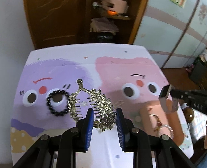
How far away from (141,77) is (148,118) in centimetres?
19.7

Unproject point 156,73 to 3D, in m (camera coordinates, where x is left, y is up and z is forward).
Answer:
(-0.256, 0.053, 0.440)

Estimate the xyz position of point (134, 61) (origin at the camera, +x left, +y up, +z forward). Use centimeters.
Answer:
(-14.9, 11.2, 46.4)

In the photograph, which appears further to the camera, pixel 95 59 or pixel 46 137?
pixel 95 59

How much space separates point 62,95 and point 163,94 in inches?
11.55

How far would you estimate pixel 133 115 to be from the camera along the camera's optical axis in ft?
0.993

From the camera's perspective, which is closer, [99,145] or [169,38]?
[99,145]

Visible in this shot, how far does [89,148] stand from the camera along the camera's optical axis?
229 millimetres

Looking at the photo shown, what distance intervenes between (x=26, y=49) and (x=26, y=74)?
1.101m

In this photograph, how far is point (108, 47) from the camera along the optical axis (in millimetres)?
501

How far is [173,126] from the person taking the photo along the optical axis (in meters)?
0.278

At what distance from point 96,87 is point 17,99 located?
307 mm

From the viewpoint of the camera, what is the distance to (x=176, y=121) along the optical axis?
0.267 metres

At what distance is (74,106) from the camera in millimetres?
143

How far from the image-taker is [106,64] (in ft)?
1.377

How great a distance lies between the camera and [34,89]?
30.6 cm

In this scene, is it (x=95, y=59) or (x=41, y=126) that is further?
(x=95, y=59)
